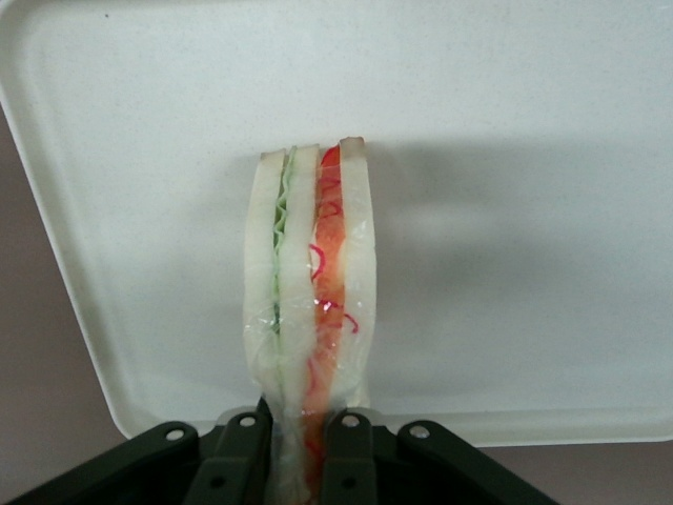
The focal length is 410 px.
Prompt: How far into the scene is the spot at pixel (422, 461), counting from the camera?
Response: 10.1 cm

Prompt: how far is the spot at pixel (15, 268) from the spot at pixel (449, 108) in real life
Response: 25.4 cm

Prompt: I'm checking: the spot at pixel (547, 122) further than 10 cm from the camera? Return a boolean.
Response: True

Prompt: From where this photo was taken, how far away is the spot at pixel (70, 45)?
Response: 18.8 cm

